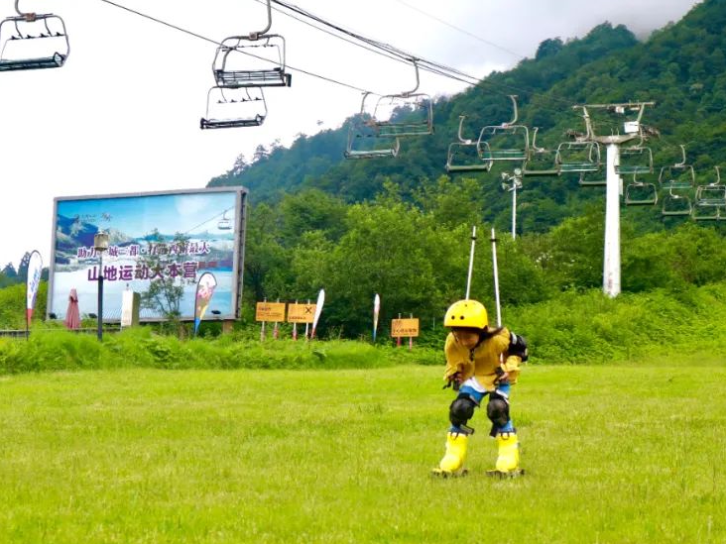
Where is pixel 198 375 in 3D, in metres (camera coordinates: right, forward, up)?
(-4.00, 28.28, -2.52)

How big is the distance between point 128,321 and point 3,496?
1402 inches

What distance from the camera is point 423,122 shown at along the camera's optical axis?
29729mm

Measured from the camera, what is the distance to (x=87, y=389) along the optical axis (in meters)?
22.7

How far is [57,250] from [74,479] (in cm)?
4060

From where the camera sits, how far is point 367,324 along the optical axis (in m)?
49.9

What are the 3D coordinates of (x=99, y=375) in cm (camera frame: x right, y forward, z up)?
(-627, 2751, -246)

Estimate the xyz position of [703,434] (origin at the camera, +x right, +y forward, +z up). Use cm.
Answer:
(391, 1366, -187)

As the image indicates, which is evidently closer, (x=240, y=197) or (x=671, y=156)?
(x=240, y=197)

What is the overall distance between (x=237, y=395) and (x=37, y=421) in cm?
586

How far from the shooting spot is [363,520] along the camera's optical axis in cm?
801

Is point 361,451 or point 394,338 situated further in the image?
point 394,338

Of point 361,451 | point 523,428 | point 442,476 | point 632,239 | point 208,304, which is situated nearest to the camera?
point 442,476

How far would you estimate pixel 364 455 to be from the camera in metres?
11.9

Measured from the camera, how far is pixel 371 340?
4890cm

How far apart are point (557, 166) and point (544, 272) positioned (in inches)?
877

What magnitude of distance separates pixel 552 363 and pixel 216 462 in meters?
36.2

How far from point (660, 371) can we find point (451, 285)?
71.7 ft

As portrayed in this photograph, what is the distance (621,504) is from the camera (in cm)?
863

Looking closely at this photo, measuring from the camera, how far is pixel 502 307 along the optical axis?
55.0 metres

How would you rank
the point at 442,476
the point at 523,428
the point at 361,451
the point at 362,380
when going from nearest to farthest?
the point at 442,476 → the point at 361,451 → the point at 523,428 → the point at 362,380

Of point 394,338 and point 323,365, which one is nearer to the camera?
point 323,365

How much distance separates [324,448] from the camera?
41.0 ft
